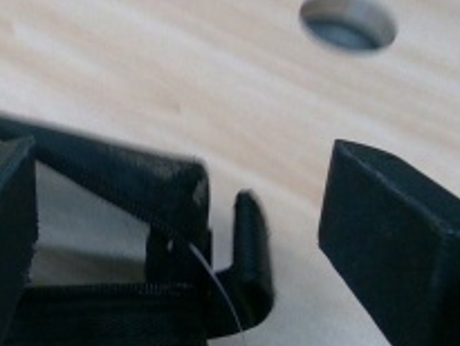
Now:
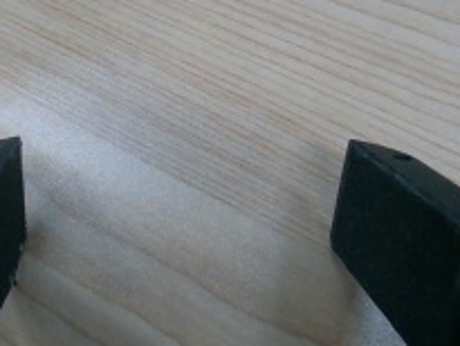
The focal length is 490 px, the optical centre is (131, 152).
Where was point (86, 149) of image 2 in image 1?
out of view
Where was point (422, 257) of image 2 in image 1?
on the gripper
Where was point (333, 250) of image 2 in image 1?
on the gripper
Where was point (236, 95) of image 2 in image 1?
out of view
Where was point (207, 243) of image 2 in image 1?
out of view
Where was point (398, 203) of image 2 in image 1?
on the gripper
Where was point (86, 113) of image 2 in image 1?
out of view
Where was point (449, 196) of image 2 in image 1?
on the gripper
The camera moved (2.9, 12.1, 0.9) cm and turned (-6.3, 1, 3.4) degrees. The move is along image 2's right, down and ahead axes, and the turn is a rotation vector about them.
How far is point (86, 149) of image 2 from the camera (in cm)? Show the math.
In image 1: out of view, so can't triangulate
Depth by eye ≈ 11.6 cm
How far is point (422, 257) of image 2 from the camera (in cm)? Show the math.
In image 1: it moves with the camera, so can't triangulate
Depth by eye ≈ 6.9 cm
